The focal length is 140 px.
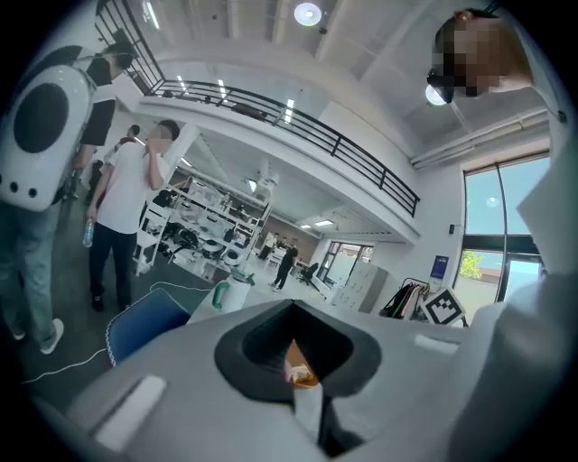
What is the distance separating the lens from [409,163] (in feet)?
9.66

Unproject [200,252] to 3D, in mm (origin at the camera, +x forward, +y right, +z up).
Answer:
(1959, -1441, -303)

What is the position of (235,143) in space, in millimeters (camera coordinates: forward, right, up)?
(2099, -976, 1603)

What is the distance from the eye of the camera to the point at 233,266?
2.07 meters

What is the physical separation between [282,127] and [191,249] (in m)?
2.73

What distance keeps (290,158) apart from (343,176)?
97.2cm

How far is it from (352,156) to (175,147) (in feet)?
11.33

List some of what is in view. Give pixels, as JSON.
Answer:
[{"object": "bowl", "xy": [302, 377]}]

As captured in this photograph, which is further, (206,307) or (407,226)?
(407,226)

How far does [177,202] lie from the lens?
191.1 centimetres

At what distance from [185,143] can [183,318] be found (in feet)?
9.53

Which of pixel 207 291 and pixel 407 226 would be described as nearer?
pixel 207 291

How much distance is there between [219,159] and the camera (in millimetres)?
3693

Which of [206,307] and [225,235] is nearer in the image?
[206,307]

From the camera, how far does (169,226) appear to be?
1.92 meters

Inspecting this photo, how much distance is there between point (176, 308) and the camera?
0.40m

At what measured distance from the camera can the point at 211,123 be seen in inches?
73.11

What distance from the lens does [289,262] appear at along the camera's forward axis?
12.910 feet
